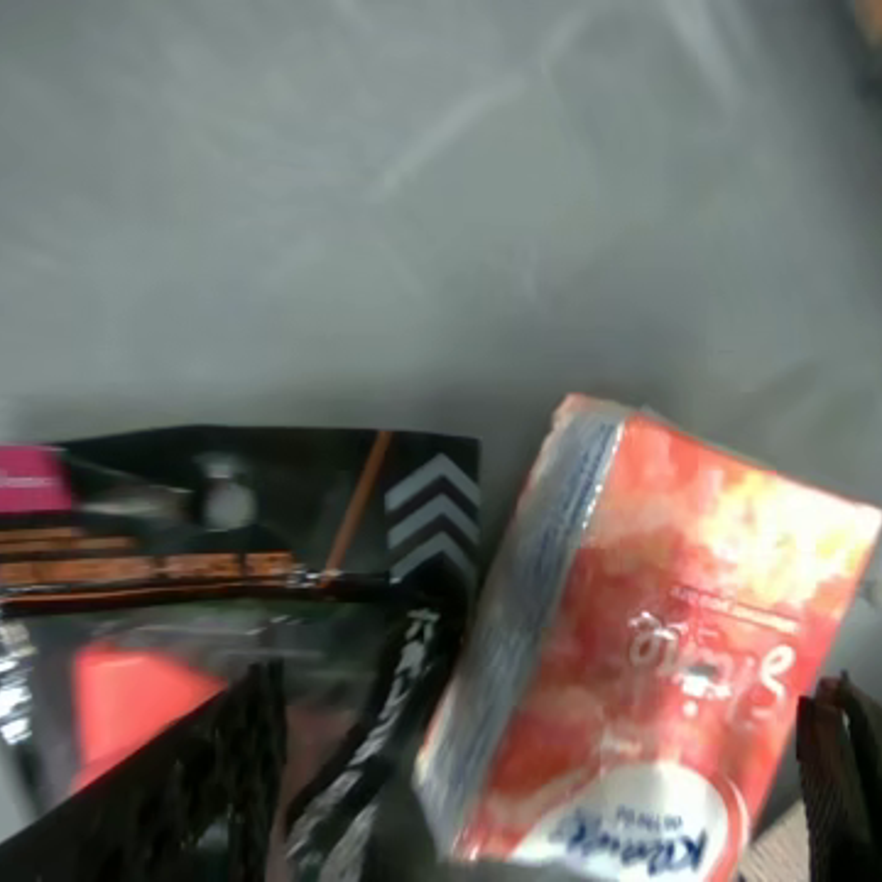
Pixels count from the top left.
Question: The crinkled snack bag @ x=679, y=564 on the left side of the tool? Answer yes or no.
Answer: No

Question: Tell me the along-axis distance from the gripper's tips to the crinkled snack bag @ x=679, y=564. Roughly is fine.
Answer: 3 cm

